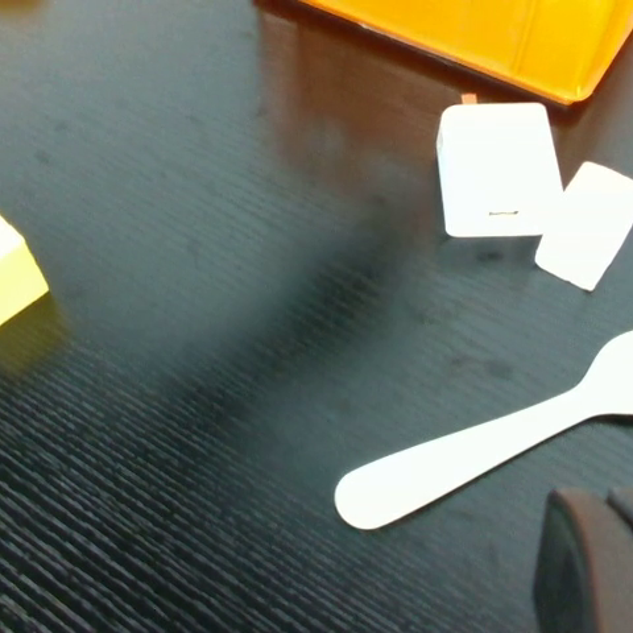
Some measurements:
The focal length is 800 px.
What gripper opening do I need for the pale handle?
1.8 cm
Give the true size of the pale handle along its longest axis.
10.6 cm
